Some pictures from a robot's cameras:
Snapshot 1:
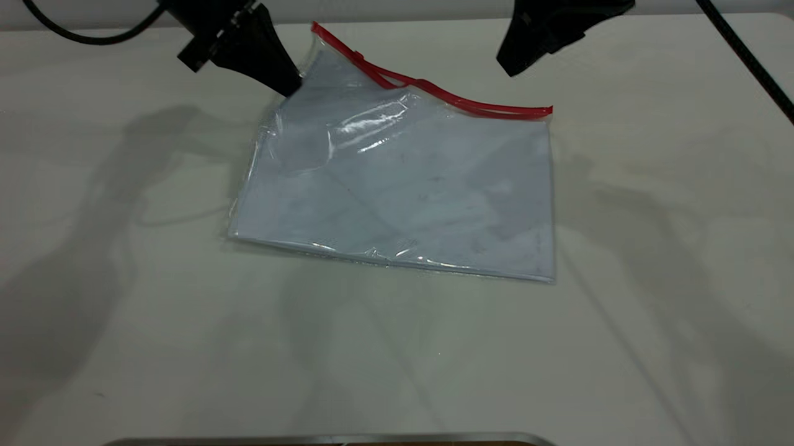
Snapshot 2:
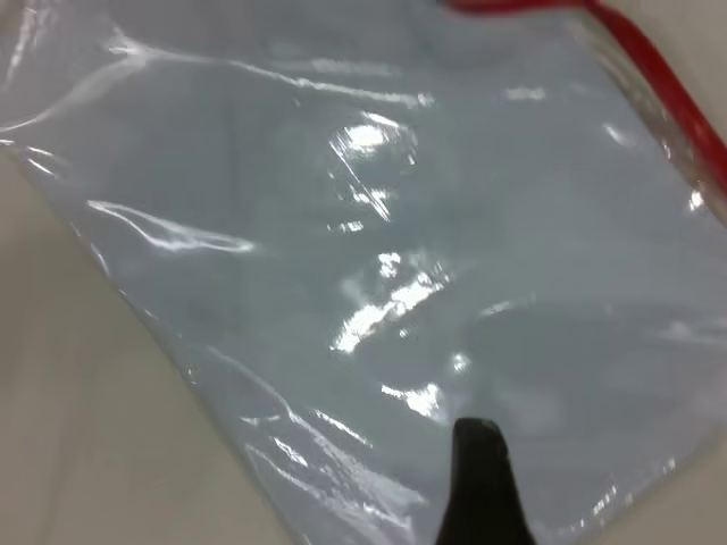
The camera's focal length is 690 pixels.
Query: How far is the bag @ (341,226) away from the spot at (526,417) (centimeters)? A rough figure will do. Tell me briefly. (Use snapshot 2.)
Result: My estimate is 11 cm.
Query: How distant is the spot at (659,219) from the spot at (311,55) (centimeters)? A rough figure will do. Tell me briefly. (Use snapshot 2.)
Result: About 17 cm.
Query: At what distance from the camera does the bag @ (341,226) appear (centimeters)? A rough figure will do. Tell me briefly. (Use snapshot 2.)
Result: Estimated at 31 cm.
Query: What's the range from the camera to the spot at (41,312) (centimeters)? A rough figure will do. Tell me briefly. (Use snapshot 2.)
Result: It's 33 cm away.
